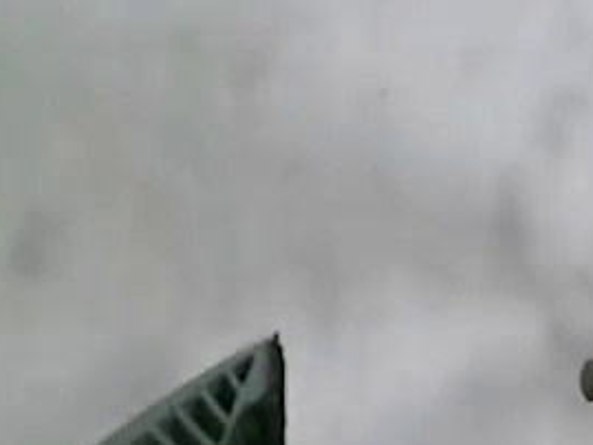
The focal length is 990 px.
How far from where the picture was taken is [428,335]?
142 mm

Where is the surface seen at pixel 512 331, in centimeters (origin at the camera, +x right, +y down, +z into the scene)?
(3.1, 1.5, 14.0)

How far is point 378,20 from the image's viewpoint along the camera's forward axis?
0.444 feet

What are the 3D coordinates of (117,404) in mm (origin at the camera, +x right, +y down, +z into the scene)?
(-26, 27, 148)

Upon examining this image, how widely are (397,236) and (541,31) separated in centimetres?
3.4

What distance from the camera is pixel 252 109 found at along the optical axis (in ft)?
0.457

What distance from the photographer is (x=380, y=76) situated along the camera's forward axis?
5.38 inches

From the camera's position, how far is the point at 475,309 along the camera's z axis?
14.0 centimetres

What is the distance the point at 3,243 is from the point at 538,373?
0.259 feet

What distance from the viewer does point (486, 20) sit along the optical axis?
0.439 ft

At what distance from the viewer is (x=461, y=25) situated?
134 millimetres

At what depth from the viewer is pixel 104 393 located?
148 millimetres

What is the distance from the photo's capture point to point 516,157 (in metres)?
0.136

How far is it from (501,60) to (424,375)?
4.6cm

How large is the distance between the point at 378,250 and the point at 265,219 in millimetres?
17

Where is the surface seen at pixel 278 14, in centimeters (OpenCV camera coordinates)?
(-0.2, -2.9, 13.7)

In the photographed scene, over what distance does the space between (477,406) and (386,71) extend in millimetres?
50

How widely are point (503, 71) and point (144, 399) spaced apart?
0.230 ft
